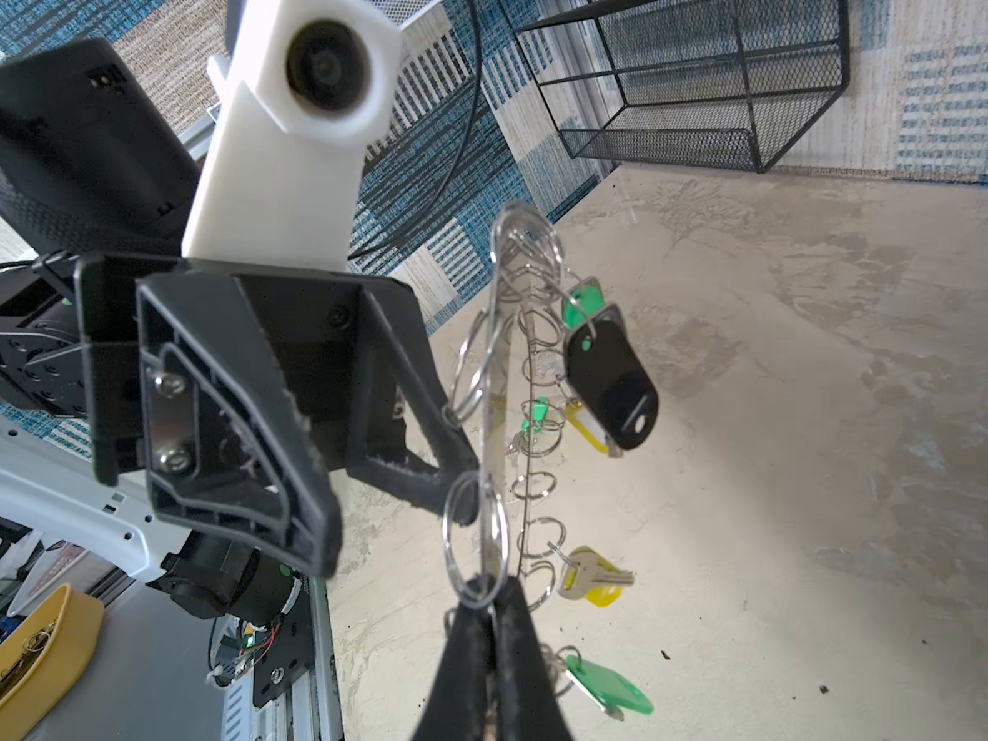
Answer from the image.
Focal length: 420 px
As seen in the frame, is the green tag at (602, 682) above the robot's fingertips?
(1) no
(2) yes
1
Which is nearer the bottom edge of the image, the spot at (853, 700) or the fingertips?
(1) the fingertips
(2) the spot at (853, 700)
2
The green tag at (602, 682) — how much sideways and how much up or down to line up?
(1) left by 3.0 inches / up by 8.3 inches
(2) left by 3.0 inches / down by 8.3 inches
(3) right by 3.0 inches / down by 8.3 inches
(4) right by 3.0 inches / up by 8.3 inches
3
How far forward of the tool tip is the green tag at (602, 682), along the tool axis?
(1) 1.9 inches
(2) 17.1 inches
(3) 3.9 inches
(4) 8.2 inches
3
